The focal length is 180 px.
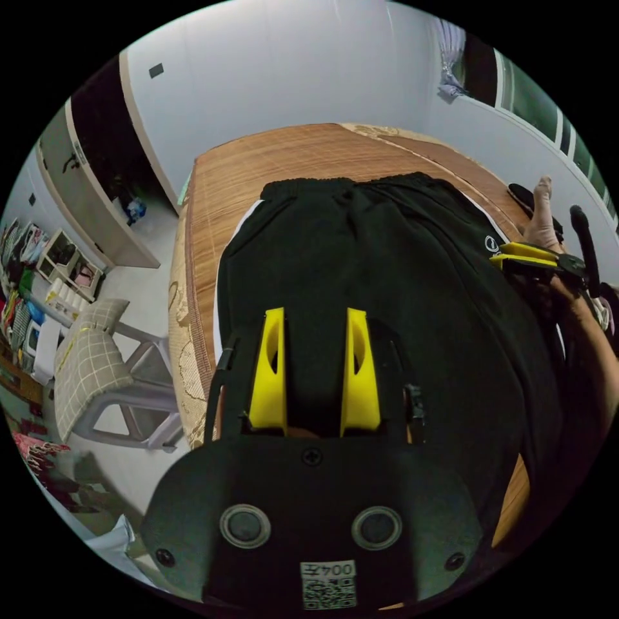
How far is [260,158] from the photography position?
50.1cm

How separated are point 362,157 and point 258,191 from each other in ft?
1.33

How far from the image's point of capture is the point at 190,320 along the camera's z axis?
0.725ft

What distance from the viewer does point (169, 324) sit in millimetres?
237

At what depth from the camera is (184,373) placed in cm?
19.5

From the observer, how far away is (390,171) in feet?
1.36

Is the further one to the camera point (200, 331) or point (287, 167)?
point (287, 167)

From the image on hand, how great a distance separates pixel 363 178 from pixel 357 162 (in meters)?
0.14

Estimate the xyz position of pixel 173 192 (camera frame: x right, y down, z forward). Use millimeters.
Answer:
(-1386, -1219, 1242)

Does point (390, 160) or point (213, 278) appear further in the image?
point (390, 160)

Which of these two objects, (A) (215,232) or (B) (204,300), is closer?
(B) (204,300)

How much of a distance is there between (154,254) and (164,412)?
1530 millimetres

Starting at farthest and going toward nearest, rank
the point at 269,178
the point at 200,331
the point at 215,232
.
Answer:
the point at 269,178
the point at 215,232
the point at 200,331

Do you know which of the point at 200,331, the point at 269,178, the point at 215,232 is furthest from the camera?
the point at 269,178

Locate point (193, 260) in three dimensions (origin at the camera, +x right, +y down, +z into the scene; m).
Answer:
(-0.205, -0.093, 0.268)

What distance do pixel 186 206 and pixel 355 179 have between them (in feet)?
1.53

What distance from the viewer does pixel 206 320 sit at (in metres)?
0.22

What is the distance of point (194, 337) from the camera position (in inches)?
8.24

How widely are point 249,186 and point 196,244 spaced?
8.72 inches

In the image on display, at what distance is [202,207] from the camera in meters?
0.35

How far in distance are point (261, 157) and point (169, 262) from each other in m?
1.24

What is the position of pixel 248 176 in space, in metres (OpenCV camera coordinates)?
(-0.184, -0.400, 0.418)

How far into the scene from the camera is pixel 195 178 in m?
0.48
